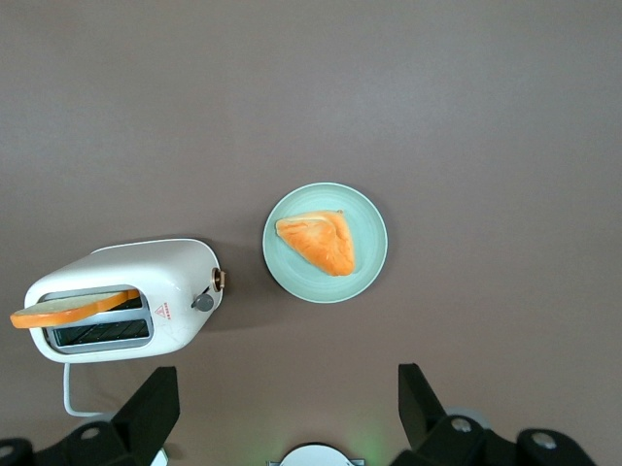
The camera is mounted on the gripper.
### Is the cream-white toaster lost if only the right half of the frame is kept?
Yes

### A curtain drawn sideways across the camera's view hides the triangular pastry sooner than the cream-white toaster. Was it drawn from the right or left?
Right

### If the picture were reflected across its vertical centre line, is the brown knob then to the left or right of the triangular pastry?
Right

